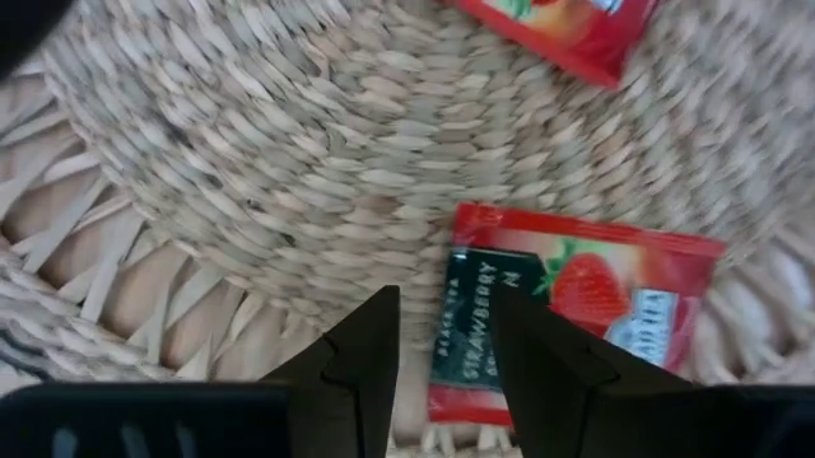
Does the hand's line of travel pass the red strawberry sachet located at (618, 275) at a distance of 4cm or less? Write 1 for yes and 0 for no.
0
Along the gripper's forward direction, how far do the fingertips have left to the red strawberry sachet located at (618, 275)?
roughly 0.017m
